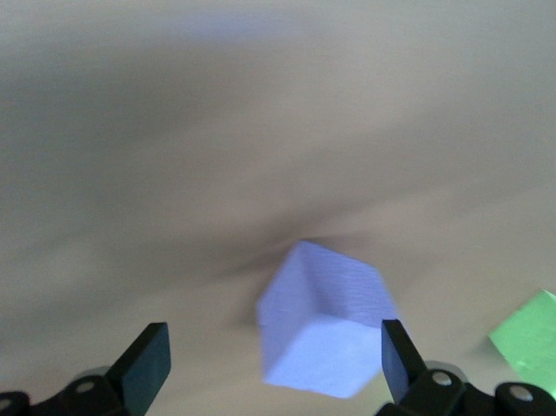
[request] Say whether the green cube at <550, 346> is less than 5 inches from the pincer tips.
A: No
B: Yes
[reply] A
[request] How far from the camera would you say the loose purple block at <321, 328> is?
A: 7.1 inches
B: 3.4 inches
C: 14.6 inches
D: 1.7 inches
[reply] A
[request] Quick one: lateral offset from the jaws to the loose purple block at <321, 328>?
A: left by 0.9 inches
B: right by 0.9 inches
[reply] B
